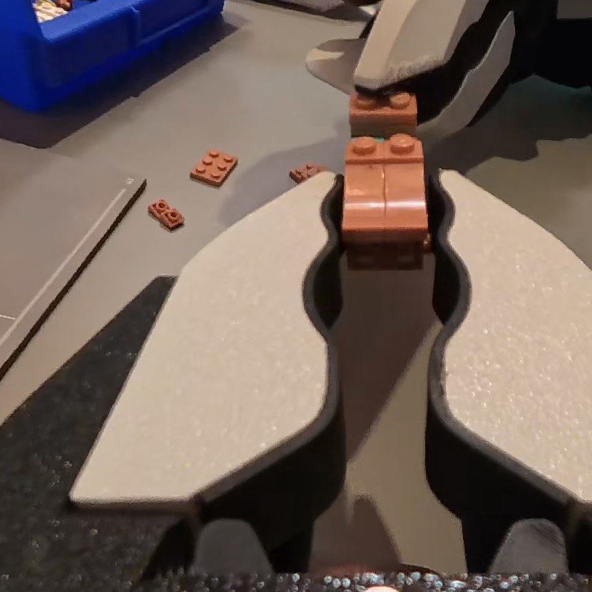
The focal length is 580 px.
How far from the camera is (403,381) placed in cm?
24.3

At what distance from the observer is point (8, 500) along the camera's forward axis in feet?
0.23

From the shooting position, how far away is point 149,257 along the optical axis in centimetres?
26.7

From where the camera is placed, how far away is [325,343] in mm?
83

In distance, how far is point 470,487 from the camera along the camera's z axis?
7.1cm

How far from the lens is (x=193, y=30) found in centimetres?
40.8

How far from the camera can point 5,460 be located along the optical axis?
0.246 feet

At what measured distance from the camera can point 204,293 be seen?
9.4 centimetres
